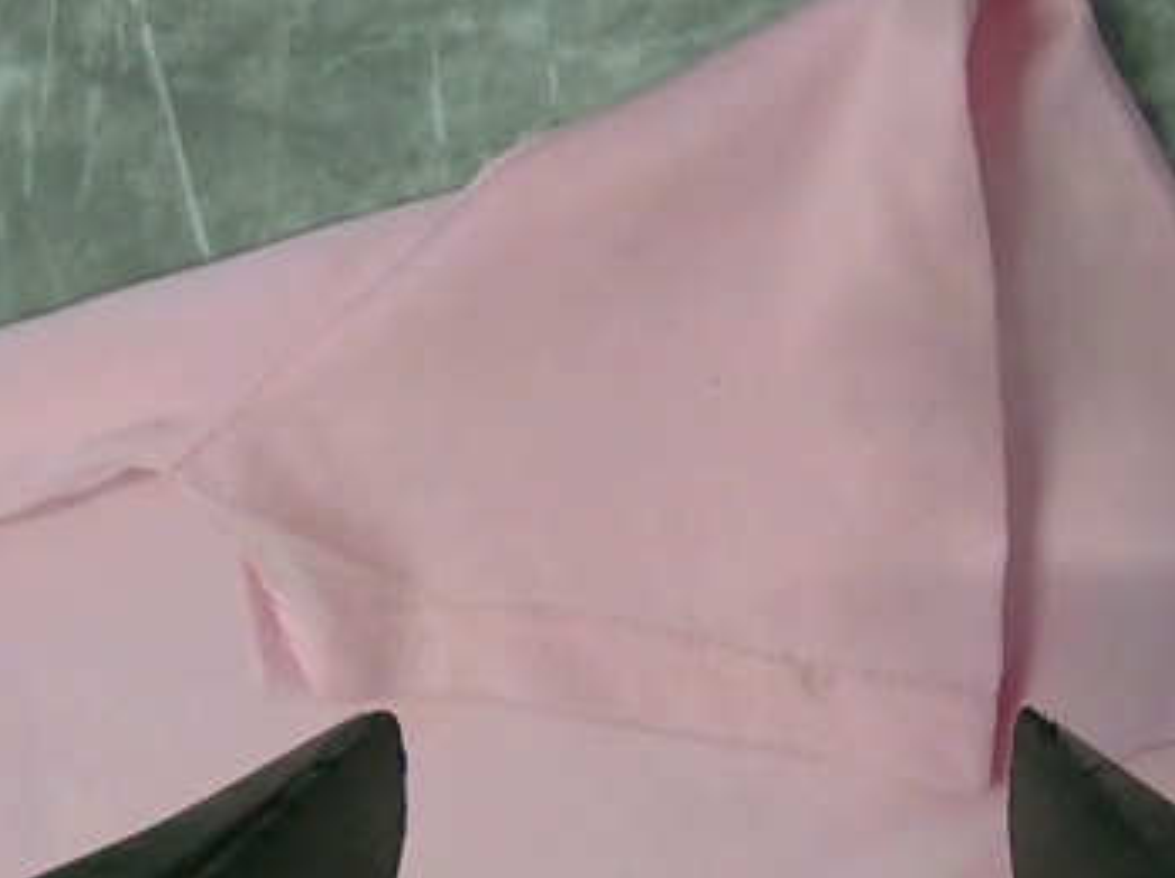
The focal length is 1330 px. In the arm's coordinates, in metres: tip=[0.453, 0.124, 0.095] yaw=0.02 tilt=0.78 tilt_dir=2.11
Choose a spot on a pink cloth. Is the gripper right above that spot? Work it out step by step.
Pink cloth: pixel (799, 428)
Going straight down, the gripper lands at: (930, 601)
Error right in the picture ≈ -0.023 m
Error up in the picture ≈ 0.027 m
Picture right, in the arm's axes = (cos(yaw), sin(yaw)) = (cos(0.02), sin(0.02)) = (1.000, 0.020)
Picture up, in the arm's axes = (-sin(yaw), cos(yaw)) = (-0.020, 1.000)
Move = error right × picture right + error up × picture up = -0.023 × (1.000, 0.020) + 0.027 × (-0.020, 1.000) = (-0.024, 0.027) m
Target = tip + move = (0.453, 0.124) + (-0.024, 0.027) = (0.429, 0.151) m
Length of the move = √((-0.024)² + 0.027²) = 0.036 m
Lined up (within 0.02 m)? 0.036 ≥ 0.02, so no
